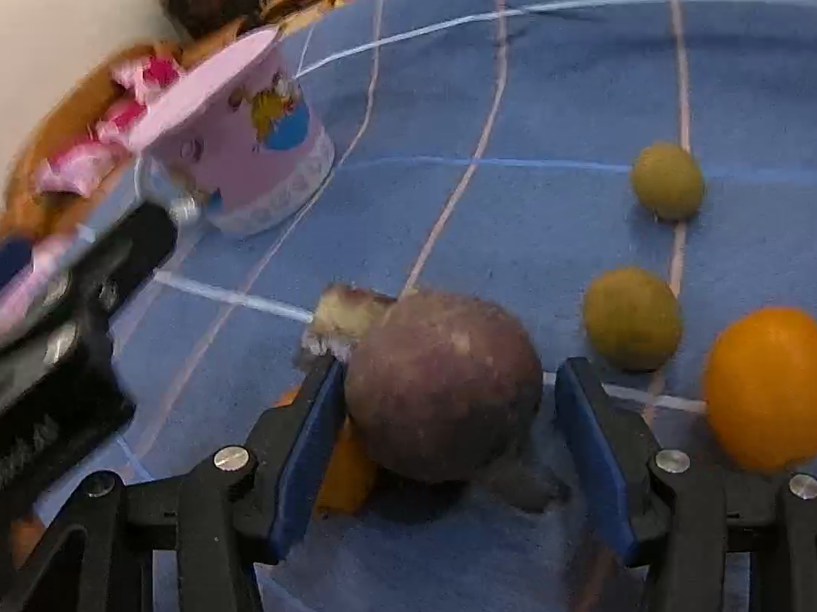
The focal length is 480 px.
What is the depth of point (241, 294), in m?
0.209
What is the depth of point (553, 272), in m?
0.155
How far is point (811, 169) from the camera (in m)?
0.138
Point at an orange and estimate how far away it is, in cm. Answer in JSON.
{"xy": [774, 373], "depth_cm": 8.0}
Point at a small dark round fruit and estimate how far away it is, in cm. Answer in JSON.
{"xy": [440, 383], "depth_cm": 8.9}
